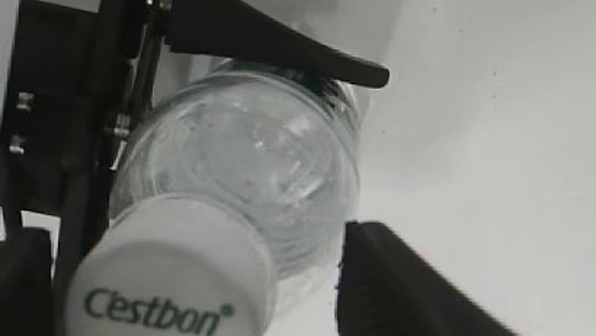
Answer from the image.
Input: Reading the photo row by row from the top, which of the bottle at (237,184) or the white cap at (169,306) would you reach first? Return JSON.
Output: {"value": "the bottle"}
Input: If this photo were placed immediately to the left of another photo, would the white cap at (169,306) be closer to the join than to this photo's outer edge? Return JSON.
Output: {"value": "no"}
